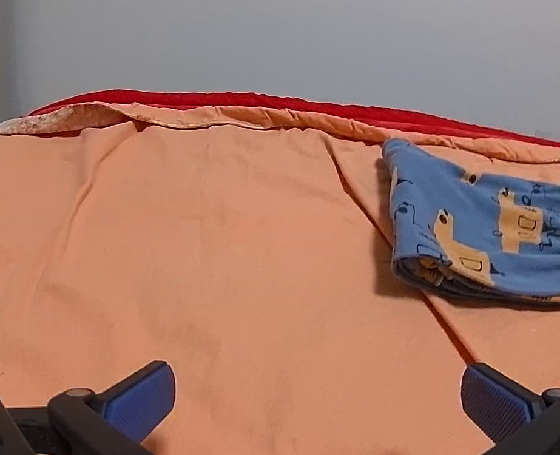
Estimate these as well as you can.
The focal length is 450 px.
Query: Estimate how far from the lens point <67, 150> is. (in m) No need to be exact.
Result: approximately 0.46 meters
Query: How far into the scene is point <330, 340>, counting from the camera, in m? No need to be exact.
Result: approximately 0.25 meters
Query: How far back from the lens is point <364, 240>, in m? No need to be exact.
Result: approximately 0.35 meters
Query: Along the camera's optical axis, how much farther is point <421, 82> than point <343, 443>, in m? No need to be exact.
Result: approximately 1.29 meters
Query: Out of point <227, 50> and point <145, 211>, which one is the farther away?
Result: point <227, 50>
